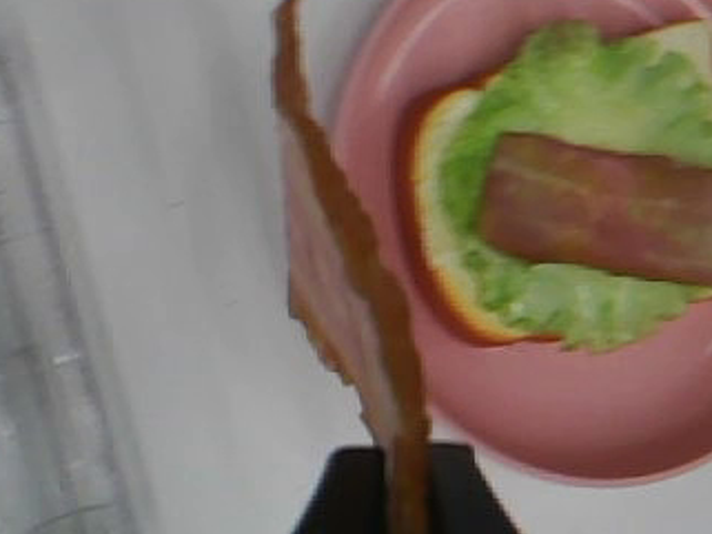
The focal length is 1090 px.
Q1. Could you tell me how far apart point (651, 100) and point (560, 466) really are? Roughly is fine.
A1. Somewhere around 14 cm.

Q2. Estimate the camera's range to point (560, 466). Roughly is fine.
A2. Roughly 39 cm from the viewpoint.

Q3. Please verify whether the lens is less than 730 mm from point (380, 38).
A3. Yes.

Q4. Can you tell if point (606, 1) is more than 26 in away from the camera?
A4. No.

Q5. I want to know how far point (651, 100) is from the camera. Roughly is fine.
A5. 40 cm.

